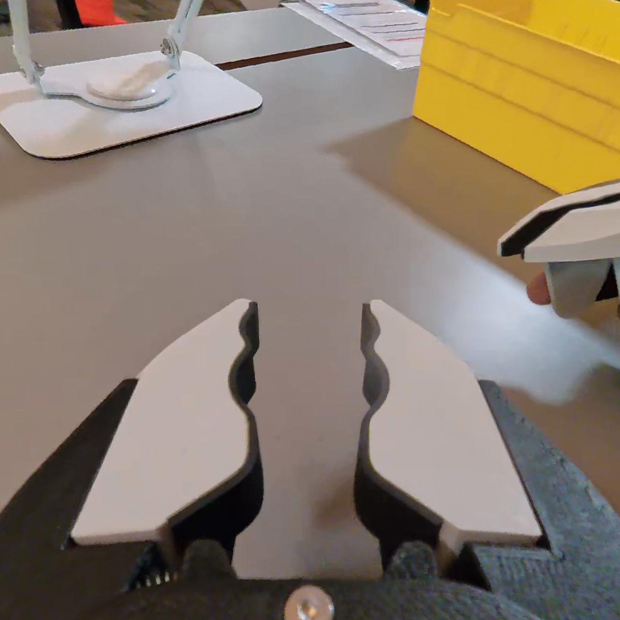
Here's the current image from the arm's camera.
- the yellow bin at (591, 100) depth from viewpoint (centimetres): 31.7
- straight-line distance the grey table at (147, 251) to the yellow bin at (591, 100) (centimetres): 34.6
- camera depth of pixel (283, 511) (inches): 6.6
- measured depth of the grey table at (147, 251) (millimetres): 268
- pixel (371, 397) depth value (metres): 0.110
